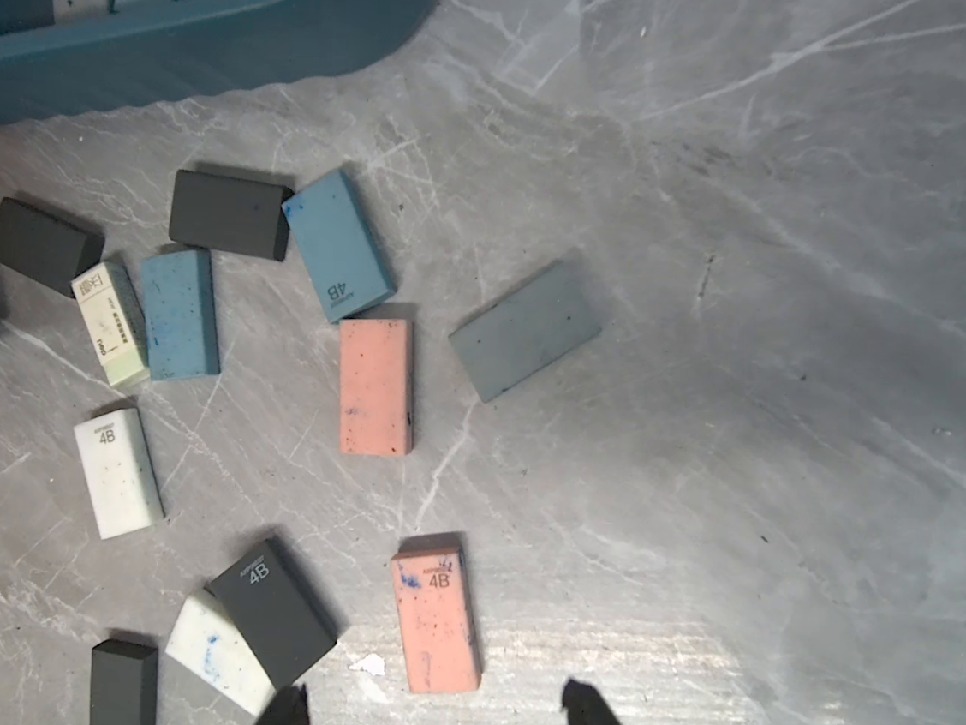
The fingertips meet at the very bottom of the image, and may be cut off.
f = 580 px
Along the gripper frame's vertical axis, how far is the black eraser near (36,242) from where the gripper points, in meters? up 0.034 m
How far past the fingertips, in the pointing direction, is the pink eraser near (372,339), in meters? about 0.123 m
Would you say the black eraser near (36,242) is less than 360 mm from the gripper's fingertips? yes
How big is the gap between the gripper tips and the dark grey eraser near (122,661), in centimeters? about 18.9 cm
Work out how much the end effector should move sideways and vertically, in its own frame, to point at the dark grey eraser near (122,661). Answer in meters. left 0.126 m, then down 0.103 m
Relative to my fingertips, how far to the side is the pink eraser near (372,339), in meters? left 0.024 m
